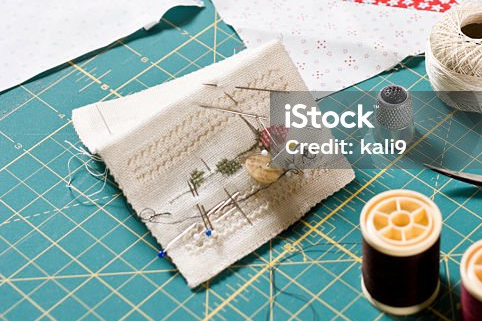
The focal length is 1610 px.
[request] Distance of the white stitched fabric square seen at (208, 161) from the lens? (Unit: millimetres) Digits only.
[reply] 724
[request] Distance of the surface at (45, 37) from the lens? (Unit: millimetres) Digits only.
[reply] 798
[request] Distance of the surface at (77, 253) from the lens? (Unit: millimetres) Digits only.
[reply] 701
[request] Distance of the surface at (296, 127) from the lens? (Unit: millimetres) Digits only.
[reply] 739
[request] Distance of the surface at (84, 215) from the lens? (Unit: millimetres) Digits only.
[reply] 716
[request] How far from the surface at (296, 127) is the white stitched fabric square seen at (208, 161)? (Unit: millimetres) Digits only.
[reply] 44
